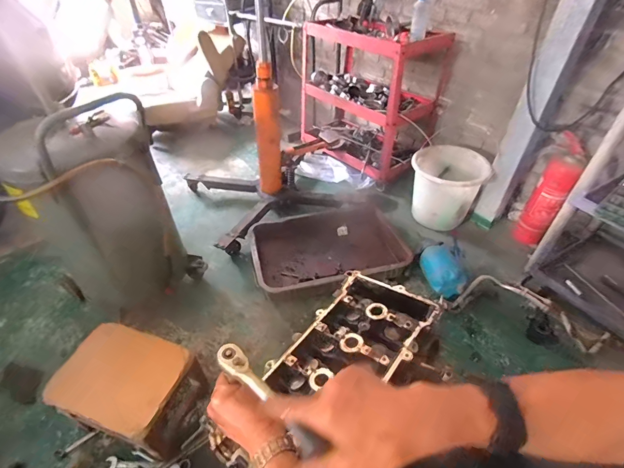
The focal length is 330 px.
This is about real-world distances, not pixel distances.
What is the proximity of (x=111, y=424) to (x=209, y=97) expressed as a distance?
2030 mm

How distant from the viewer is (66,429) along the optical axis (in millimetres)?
984

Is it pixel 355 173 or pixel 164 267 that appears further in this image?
pixel 355 173

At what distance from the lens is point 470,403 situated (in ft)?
0.943

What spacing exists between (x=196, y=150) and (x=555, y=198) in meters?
2.122

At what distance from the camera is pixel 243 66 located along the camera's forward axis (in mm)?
2197

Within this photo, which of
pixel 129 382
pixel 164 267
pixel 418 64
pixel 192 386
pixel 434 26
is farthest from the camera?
pixel 418 64

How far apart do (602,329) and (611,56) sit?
3.043ft

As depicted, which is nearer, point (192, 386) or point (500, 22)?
point (192, 386)

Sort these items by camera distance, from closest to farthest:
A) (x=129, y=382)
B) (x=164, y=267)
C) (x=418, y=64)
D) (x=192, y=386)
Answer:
(x=129, y=382), (x=192, y=386), (x=164, y=267), (x=418, y=64)

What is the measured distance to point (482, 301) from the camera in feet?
3.998

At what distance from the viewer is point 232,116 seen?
7.749 feet

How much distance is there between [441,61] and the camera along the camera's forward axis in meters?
1.591

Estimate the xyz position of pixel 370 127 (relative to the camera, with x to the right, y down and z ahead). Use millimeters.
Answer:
(356, -651, 2025)

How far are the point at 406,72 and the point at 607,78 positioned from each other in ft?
2.870

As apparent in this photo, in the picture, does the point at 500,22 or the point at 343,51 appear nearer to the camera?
the point at 500,22

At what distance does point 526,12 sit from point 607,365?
1322 millimetres

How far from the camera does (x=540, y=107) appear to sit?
3.914ft

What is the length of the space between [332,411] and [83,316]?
1.287 metres

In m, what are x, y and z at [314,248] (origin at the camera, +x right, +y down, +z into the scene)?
(0.011, 0.065, 1.515)

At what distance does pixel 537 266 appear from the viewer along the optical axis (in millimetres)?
1241

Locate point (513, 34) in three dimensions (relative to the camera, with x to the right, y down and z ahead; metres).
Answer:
(0.838, -0.832, 1.376)

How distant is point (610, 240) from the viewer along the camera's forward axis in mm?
1310
